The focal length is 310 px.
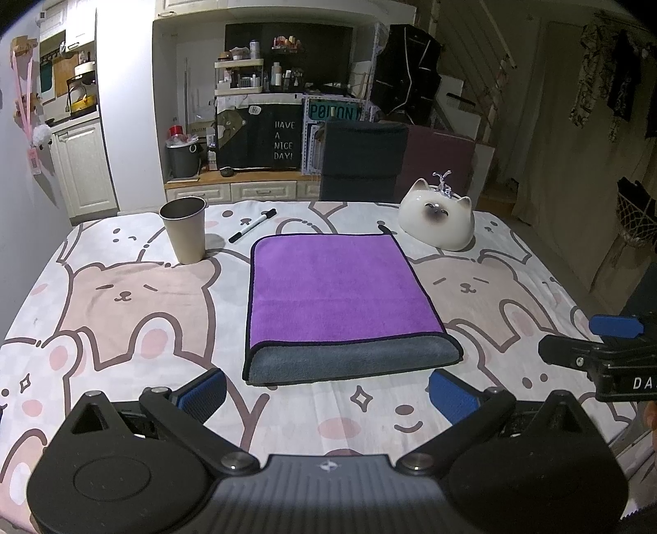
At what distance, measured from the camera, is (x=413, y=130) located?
172.3 centimetres

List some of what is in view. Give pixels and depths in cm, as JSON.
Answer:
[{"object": "towel", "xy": [343, 288], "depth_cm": 49.8}]

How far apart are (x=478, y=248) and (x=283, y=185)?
1739mm

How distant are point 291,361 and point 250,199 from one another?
6.549 feet

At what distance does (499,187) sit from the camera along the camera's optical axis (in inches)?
104.38

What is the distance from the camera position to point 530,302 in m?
0.528

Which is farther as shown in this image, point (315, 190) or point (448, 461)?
point (315, 190)

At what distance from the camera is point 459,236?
593mm

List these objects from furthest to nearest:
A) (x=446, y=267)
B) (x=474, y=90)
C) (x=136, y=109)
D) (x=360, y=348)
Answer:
(x=474, y=90) > (x=136, y=109) > (x=446, y=267) > (x=360, y=348)

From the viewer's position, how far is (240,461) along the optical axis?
0.196ft

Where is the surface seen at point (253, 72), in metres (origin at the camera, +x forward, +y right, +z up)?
(1.609, -0.503, 1.541)

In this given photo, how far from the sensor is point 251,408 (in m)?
0.336

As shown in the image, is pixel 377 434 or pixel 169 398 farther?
pixel 377 434

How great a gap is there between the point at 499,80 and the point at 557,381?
7.967ft

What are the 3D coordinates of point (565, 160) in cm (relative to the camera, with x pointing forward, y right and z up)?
(193.9, 215.7, 126.9)

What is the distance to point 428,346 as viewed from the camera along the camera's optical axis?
41.0 cm

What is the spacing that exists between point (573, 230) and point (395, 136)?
2.038 metres

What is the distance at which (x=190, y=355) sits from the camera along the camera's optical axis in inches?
14.87
